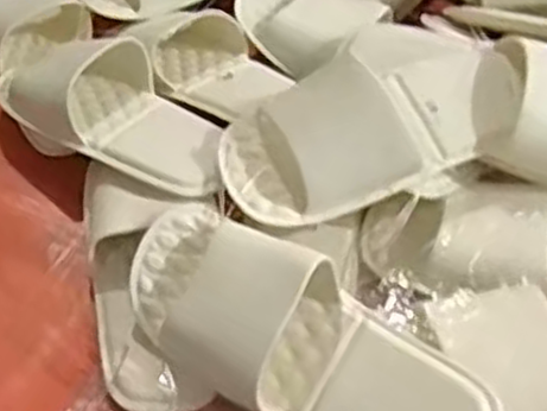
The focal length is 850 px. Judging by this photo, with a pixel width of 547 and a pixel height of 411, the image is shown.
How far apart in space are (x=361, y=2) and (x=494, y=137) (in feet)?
0.649

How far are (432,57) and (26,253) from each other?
339 millimetres

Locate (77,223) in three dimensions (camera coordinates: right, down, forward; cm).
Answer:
(-14.9, 1.5, 64.0)

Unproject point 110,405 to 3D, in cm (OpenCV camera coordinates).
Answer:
(-10.6, 12.9, 55.3)

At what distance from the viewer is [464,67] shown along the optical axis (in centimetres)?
66.3

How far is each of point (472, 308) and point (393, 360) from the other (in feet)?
0.217

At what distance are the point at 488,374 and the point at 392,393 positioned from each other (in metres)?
0.057

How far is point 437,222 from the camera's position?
2.090ft

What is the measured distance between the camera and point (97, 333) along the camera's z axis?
0.579 m

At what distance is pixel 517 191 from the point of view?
659 millimetres

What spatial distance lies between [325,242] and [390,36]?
0.181m

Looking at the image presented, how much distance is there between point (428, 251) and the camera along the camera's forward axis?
61.3 centimetres

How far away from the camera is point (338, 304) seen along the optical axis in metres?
0.561

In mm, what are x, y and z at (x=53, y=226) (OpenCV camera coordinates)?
(-167, 17, 635)

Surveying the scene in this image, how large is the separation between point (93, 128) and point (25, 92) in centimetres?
6.9

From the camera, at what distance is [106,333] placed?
57.5cm

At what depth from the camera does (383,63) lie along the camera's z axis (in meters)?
0.664

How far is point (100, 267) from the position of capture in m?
0.606
